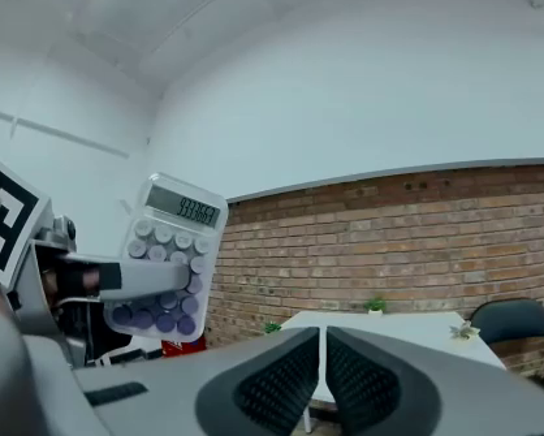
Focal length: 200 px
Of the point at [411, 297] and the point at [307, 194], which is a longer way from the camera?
The point at [307, 194]

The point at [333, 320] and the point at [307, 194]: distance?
~672 millimeters

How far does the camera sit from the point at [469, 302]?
~538 millimeters

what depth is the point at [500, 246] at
~489 millimeters

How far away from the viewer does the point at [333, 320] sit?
~804 millimeters

